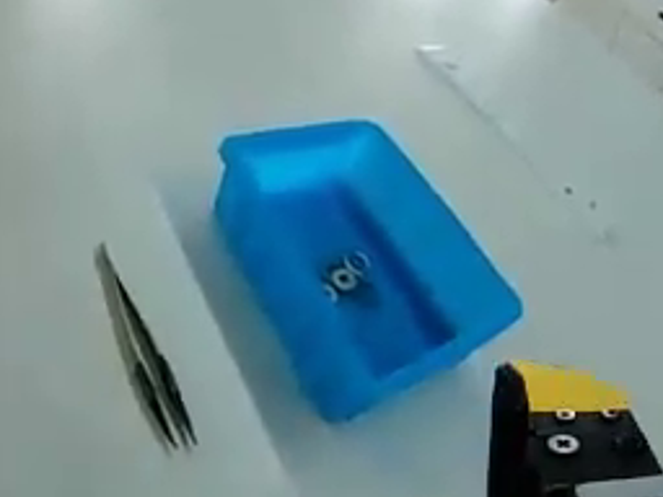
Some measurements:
- The point at (84, 407) — depth?
- 0.228 metres
- Distance of the point at (19, 381) from the lens?
- 0.220 metres
- Looking at this photo, would you say the point at (457, 384) is nearer to the camera than the point at (174, 102)? (Y/N)
- Y
